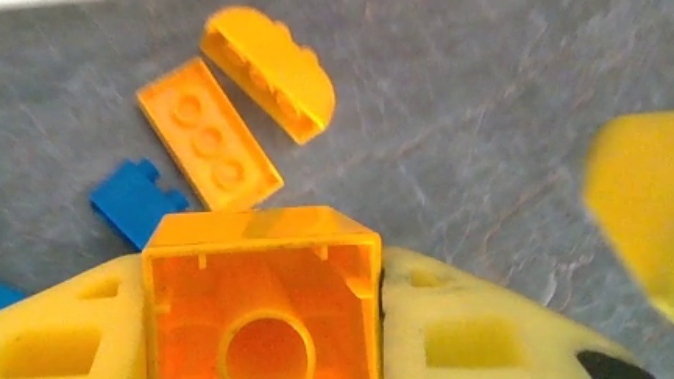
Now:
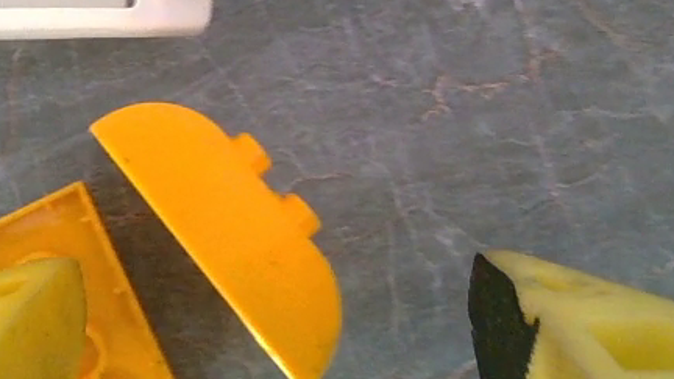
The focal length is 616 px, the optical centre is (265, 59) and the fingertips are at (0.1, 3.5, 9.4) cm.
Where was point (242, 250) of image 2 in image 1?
[288, 69]
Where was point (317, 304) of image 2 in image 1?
[323, 90]
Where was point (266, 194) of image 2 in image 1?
[293, 45]
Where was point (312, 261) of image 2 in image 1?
[318, 72]
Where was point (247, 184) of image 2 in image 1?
[284, 41]
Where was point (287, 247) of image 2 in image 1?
[306, 66]
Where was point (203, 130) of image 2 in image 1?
[262, 19]
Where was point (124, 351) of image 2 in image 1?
[234, 136]
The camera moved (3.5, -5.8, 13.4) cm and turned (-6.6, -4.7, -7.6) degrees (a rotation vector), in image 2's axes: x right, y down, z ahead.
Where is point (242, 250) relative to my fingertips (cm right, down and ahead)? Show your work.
Same point in image 1: (288, 69)
Lens distortion: small
Corrected for the turn = (288, 69) rotated by (6.6, 4.7, 7.6) degrees = (342, 4)
Disparity in y = 4 - 250 = -246 px
Pixels from centre = 4 - 59 = -55 px
Depth = (focal length * move down - pixels from centre * move ahead) / disparity = (616 * (-5.8) - (-55) * 13.4) / (-246) = (-3572.8 - (-737)) / (-246) = -2835.8 / (-246) = 11.5 cm
Right of the camera = (x - centre x) * depth / focal length = (242 - 265) * 11.5 / 616 = -0.4 cm
Down from the camera = (y - centre y) * depth / focal length = (250 - 59) * 11.5 / 616 = 3.6 cm
Offset = (right, down, depth) - fingertips = (-0.4, 3.6, 11.5) - (0.1, 3.5, 9.4) = (-0.5, 0.1, 2.1) cm
Between the fingers? no
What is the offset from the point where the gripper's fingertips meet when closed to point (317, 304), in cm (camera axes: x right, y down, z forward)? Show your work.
Same point in image 1: (323, 90)
Lens distortion: small
Corrected for the turn = (323, 90) rotated by (6.6, 4.7, 7.6) degrees = (374, 30)
Disparity in y = 30 - 304 = -274 px
Pixels from centre = 30 - 59 = -29 px
Depth = (focal length * move down - pixels from centre * move ahead) / disparity = (616 * (-5.8) - (-29) * 13.4) / (-274) = (-3572.8 - (-388.6)) / (-274) = -3184.2 / (-274) = 11.6 cm
Right of the camera = (x - centre x) * depth / focal length = (317 - 265) * 11.6 / 616 = 1.0 cm
Down from the camera = (y - centre y) * depth / focal length = (304 - 59) * 11.6 / 616 = 4.6 cm
Offset = (right, down, depth) - fingertips = (1.0, 4.6, 11.6) - (0.1, 3.5, 9.4) = (0.9, 1.1, 2.2) cm
Between the fingers? no
